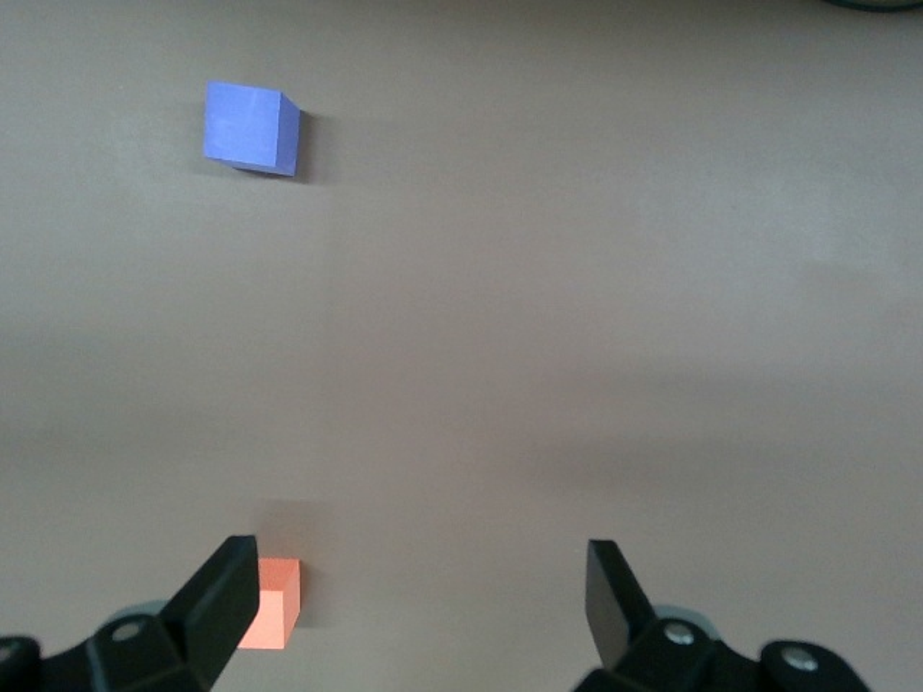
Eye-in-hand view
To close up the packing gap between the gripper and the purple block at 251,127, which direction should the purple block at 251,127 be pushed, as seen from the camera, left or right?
right

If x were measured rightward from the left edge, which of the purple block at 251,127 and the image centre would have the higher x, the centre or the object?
the centre

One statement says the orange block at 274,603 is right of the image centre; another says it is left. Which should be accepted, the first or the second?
the second

